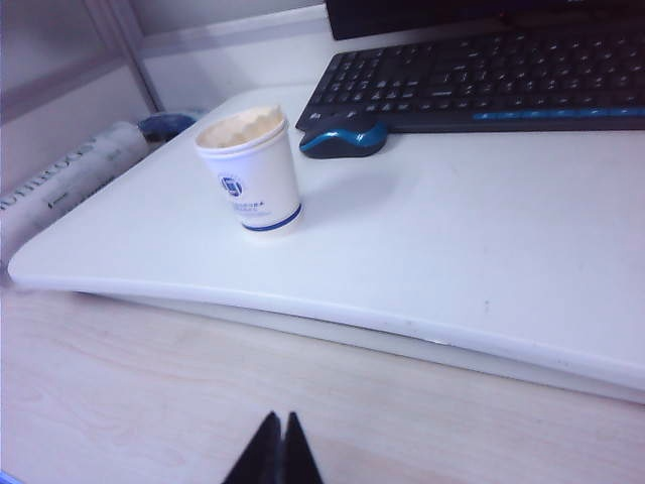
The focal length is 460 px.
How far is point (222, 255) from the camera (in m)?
0.393
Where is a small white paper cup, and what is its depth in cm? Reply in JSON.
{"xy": [249, 173], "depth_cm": 34.5}
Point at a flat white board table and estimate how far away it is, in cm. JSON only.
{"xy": [484, 253], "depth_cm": 31.8}
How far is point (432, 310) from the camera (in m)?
0.289
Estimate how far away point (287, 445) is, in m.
0.084
